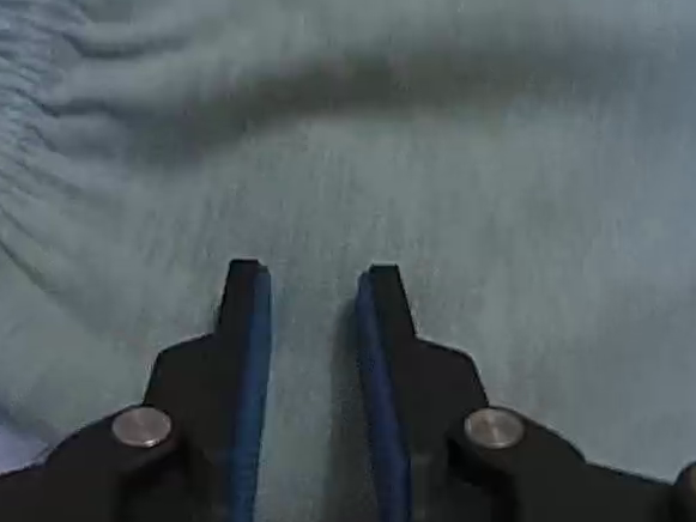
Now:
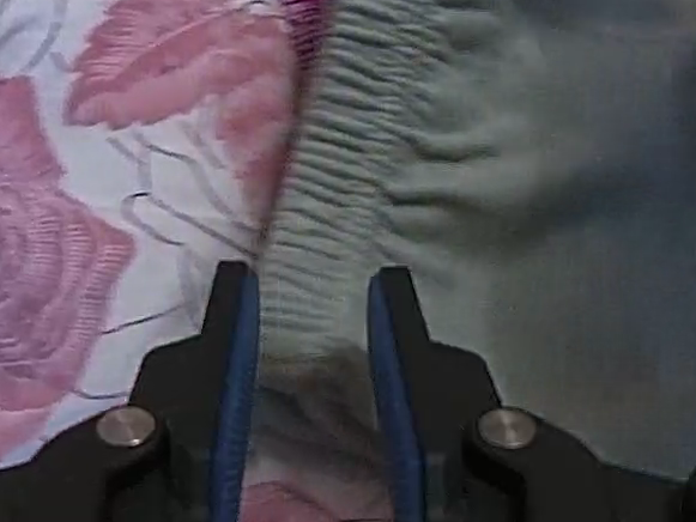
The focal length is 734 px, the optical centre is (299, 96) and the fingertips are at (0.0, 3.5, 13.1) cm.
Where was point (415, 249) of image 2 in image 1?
[72, 167]
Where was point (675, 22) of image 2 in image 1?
out of view
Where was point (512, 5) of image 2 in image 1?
out of view
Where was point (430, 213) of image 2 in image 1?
[94, 123]
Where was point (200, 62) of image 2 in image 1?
out of view
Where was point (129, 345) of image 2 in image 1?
out of view
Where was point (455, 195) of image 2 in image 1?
[122, 99]
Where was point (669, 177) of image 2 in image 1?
[405, 55]
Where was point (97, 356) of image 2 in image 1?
out of view
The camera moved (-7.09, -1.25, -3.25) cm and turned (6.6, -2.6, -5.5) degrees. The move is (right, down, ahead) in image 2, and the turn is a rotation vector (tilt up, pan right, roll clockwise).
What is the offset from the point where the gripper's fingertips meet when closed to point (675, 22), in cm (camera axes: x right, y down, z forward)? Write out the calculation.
Same point in image 1: out of view, so can't triangulate
Depth ~ 20.5 cm
Right of the camera ~ 11.6 cm
Down from the camera ~ -2.3 cm
Offset = (right, down, depth) - fingertips = (11.6, -2.3, 20.5) - (0.0, 3.5, 13.1) = (11.6, -5.8, 7.4) cm
Would the fingertips close on that exact spot? no
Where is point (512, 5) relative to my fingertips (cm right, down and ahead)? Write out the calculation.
Same point in image 1: out of view, so can't triangulate
Depth ~ 19.5 cm
Right of the camera ~ 5.8 cm
Down from the camera ~ -2.5 cm
Offset = (right, down, depth) - fingertips = (5.8, -2.5, 19.5) - (0.0, 3.5, 13.1) = (5.8, -6.0, 6.4) cm
Would the fingertips close on that exact spot? no
